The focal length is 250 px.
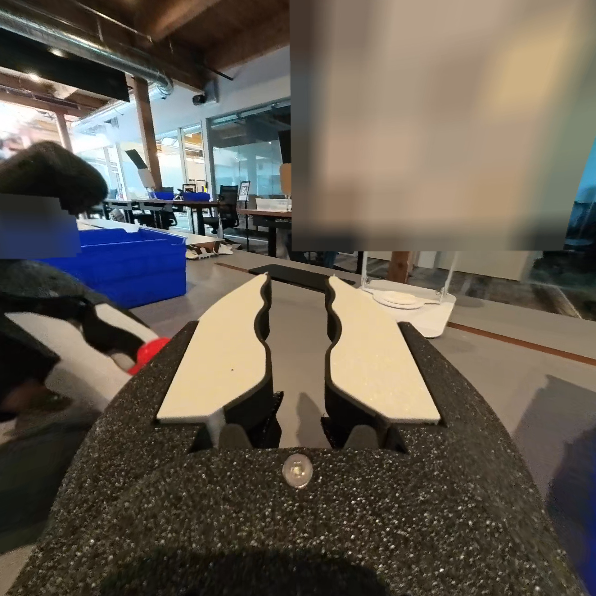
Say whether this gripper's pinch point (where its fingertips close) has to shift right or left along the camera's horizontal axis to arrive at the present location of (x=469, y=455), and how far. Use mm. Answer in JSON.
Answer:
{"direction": "right", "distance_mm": 37}

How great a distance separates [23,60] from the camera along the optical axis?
3372 mm

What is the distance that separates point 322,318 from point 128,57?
18.531 ft

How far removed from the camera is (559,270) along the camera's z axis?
327.5 centimetres

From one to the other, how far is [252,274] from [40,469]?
1.525 ft

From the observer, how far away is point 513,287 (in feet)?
9.226

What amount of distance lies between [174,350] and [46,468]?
0.176 meters

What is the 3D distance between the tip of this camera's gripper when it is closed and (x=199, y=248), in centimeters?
66.3

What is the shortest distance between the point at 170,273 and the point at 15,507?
0.328m

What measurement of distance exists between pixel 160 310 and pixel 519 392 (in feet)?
1.521

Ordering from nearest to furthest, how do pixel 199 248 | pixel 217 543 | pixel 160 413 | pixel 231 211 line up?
pixel 217 543 < pixel 160 413 < pixel 199 248 < pixel 231 211

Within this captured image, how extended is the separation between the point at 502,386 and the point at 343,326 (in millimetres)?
256

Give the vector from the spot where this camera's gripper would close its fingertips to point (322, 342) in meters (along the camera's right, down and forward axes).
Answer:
(0.031, 0.066, 0.175)

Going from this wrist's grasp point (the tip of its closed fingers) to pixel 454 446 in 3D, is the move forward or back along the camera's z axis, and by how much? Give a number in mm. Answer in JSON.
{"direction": "back", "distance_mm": 87}

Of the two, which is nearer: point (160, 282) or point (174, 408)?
point (174, 408)

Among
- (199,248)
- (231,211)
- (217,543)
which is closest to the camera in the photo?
(217,543)

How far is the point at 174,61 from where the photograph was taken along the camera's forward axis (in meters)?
4.547

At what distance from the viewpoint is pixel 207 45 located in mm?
4500

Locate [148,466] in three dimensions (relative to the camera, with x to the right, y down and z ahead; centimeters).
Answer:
(-3.1, 3.5, 5.2)

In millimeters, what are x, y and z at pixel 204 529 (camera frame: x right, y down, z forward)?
(-15, 38, 41)

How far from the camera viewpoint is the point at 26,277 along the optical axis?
0.532 ft

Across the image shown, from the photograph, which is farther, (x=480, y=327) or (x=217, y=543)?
(x=480, y=327)

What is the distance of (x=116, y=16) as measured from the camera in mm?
3719

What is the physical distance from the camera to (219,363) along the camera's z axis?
76 millimetres

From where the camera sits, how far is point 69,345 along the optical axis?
139mm

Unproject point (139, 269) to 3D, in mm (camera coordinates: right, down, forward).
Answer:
(-243, -44, 384)
